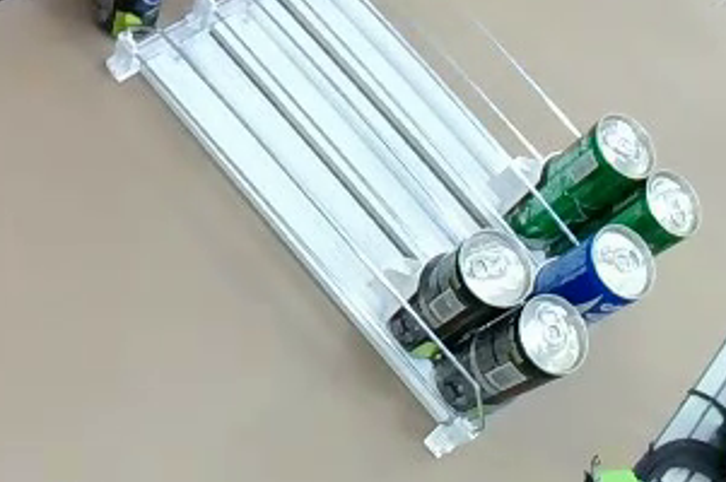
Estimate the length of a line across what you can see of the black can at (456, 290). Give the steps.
Real size: about 5.2 cm
Opposite edges: (436, 256), (478, 327)
Size in the image = sqrt((478 - 436)^2 + (327 - 256)^2) = 82 px
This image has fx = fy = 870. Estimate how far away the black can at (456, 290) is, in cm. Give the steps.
Depth = focal length * real size / size in the image = 870 * 5.2 / 82 = 55.2 cm
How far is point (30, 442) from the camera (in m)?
0.527
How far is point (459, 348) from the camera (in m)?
0.572
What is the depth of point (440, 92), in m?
0.719
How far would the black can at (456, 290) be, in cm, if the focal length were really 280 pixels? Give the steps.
Depth = focal length * real size / size in the image = 280 * 5.2 / 82 = 17.8 cm
